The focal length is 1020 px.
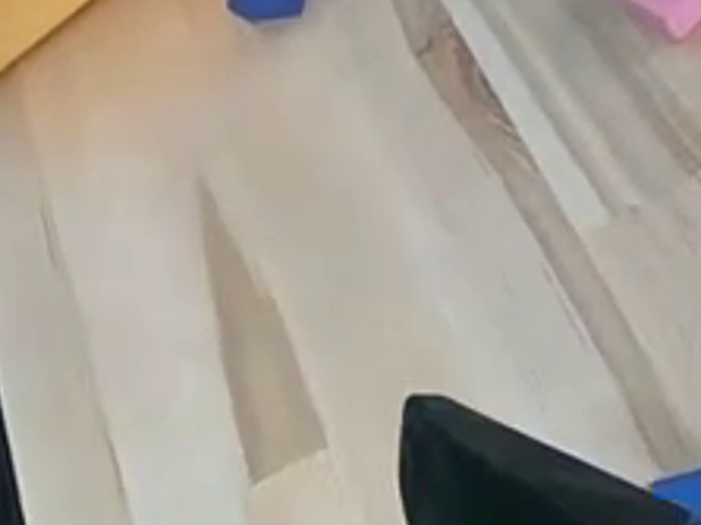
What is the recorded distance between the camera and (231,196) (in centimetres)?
37.0

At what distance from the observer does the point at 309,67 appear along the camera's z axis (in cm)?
36.7

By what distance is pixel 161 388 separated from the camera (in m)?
0.364

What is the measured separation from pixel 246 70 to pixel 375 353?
12.4 centimetres

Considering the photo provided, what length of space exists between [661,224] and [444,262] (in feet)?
0.198

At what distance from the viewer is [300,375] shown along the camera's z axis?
1.103ft

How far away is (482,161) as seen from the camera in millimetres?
324

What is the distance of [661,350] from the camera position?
285 mm

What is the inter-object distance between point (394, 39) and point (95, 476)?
0.188m

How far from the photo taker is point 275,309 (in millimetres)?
348

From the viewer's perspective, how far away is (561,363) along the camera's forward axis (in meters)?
0.297

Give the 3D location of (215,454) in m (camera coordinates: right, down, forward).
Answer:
(-0.047, 0.065, 0.344)

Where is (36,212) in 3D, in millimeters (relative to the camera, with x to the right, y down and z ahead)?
(-135, -22, 422)

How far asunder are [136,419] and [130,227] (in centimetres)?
7.6

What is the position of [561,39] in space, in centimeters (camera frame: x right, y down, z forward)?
(5.9, -6.6, 32.2)

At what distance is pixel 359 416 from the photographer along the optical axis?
0.322m

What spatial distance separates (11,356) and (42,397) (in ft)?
0.091
